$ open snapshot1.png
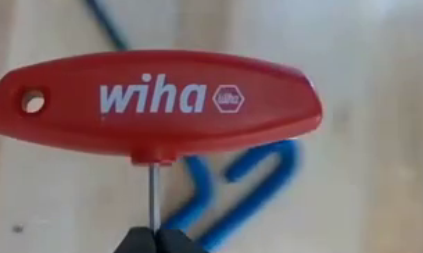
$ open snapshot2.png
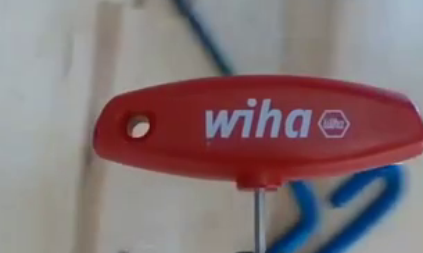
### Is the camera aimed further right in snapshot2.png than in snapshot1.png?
no

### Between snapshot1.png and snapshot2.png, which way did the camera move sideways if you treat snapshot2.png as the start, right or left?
right

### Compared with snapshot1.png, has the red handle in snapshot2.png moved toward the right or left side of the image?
right

